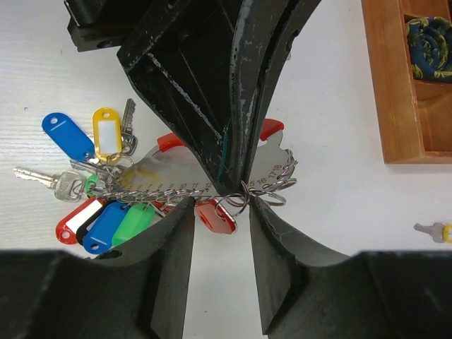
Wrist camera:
If the camera had to face the yellow oblong plastic tag at (106,118) squarely, which way would it rotate, left or right? left
Would the yellow oblong plastic tag at (106,118) appear on the left or right if this photo were shown unmirrored? left
If a plan requires the red curved plastic grip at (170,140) to be right of the gripper in the camera view, is that requirement met? no
